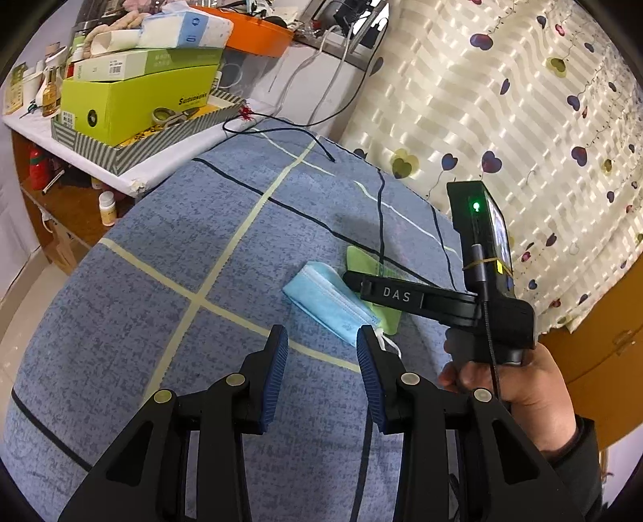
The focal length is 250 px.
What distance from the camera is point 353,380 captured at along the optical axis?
7.58 inches

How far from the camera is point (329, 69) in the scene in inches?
18.52

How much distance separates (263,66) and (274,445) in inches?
28.09

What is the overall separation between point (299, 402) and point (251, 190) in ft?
0.759

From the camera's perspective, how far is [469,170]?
557 mm

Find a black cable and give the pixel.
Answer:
(289,129)

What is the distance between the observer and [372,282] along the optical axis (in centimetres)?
18.0

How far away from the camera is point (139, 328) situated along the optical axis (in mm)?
136

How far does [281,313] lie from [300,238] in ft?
0.315

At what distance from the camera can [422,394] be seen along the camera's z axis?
6.8 centimetres

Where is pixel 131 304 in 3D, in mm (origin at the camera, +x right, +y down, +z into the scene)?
(-138, 25, 141)

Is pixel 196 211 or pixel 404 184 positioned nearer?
pixel 196 211

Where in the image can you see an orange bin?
[256,32]

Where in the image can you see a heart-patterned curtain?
(522,120)

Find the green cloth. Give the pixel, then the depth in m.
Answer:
[360,259], 0.276 m

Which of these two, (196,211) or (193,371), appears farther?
(196,211)

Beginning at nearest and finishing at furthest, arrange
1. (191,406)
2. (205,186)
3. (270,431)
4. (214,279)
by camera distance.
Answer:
(191,406), (270,431), (214,279), (205,186)

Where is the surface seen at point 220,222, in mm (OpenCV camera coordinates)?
(-98, -46, 227)

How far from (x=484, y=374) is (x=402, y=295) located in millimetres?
82

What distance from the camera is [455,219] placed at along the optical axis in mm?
148

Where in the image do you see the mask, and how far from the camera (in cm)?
(325, 297), 20.3 cm

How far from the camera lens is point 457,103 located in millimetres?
405

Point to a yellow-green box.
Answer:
(133, 100)
